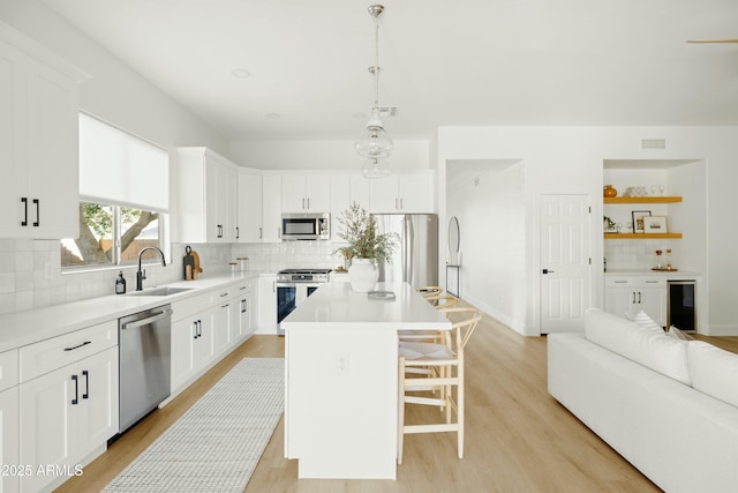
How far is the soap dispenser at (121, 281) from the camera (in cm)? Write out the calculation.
Opposite edges: (120, 271), (120, 294)
Real span ≈ 20.0 cm
Span in pixels = 294 - 271 = 23 px
Focal length ≈ 350 px
Distance from the camera = focal length * real span / span in pixels = 350 * 20.0 / 23 = 304.3 cm
